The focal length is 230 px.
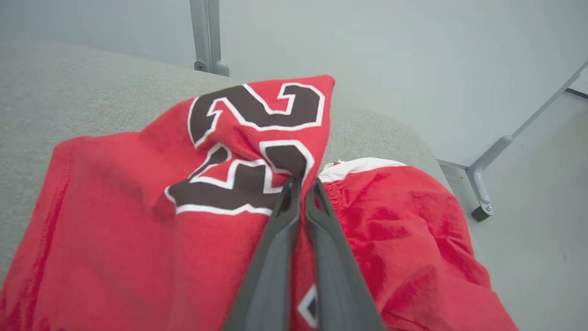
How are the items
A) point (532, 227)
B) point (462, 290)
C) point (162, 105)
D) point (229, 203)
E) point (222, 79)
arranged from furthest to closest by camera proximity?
point (532, 227) > point (222, 79) > point (162, 105) > point (462, 290) > point (229, 203)

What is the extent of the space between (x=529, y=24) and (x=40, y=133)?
0.909 meters

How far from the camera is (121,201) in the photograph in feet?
0.440

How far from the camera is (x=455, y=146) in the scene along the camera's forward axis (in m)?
0.762

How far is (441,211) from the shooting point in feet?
0.659

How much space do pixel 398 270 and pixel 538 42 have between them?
75.1cm

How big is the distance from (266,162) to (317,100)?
0.043m

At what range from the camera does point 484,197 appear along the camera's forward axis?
755 millimetres

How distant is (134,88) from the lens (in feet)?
0.981

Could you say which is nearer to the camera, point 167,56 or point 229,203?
point 229,203

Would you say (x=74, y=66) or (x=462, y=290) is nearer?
(x=462, y=290)

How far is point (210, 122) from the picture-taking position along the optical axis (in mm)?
120

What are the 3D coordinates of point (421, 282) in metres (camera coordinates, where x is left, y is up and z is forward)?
(-0.077, -0.071, 0.132)

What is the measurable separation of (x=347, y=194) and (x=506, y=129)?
0.807 metres

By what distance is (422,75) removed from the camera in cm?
61.9

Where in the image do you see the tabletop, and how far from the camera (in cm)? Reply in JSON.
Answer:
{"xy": [69, 92], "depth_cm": 26.9}

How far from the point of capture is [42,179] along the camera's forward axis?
0.612ft

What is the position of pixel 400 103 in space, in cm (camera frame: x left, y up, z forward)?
(-32.9, 18.0, 68.3)

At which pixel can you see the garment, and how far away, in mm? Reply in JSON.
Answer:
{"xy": [115, 207], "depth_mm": 134}
